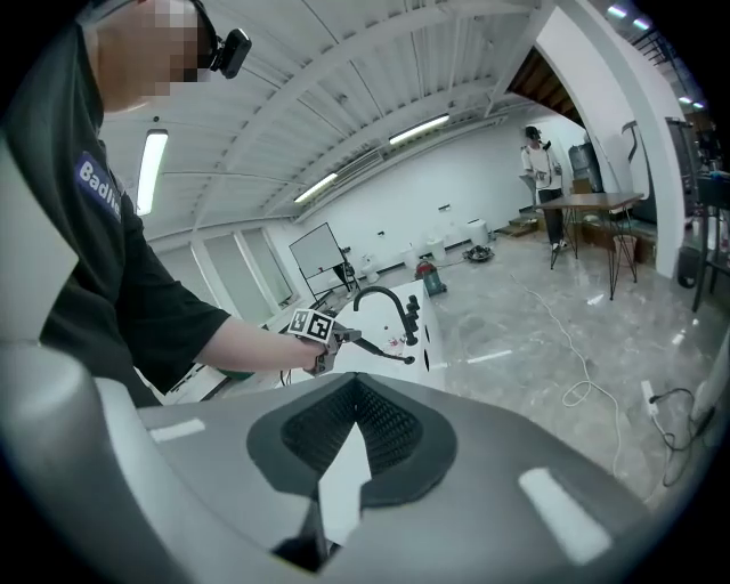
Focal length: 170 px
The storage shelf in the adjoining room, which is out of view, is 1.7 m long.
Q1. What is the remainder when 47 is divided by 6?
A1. The remainder is 5.

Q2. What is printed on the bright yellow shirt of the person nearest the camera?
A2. The shirt of the person nearest the camera is black rather than yellow, and its sleeve bears a blue patch with white lettering that begins "Bad".

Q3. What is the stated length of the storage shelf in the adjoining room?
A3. 1.7 m

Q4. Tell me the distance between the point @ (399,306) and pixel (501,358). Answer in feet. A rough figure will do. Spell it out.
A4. three feet

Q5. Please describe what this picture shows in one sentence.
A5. A person in a dark shirt uses a hand-held device bearing square black-and-white markers near a curved black object on a white surface, in a spacious room where another person stands in the background.

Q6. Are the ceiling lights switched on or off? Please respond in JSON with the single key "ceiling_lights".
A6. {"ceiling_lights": "on"}

